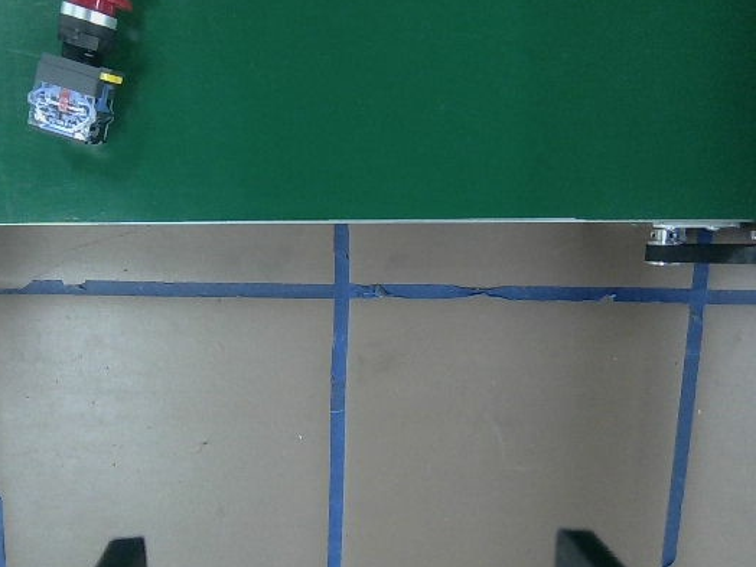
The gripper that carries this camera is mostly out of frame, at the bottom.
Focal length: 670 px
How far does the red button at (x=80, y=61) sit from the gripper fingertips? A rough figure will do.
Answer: approximately 30cm
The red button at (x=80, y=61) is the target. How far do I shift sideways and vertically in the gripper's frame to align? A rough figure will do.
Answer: 13cm to the left; 17cm up
